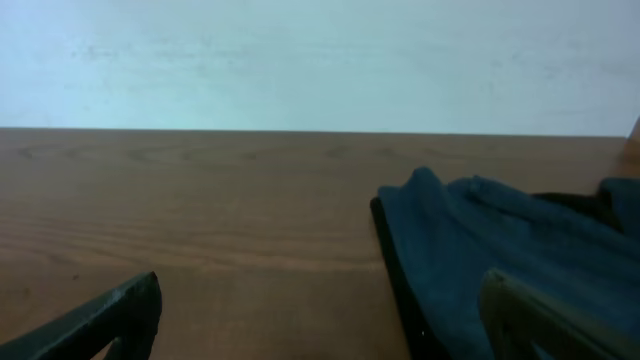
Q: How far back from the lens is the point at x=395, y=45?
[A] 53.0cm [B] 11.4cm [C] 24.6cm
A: [A]
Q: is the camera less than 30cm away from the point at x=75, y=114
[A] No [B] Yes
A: [A]
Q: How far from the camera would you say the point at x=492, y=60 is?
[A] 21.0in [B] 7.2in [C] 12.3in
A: [A]
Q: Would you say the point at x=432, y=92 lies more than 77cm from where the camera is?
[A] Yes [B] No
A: [B]
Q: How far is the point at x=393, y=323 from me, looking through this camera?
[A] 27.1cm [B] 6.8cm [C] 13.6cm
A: [A]
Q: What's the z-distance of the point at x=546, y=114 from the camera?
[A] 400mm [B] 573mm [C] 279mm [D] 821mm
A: [B]
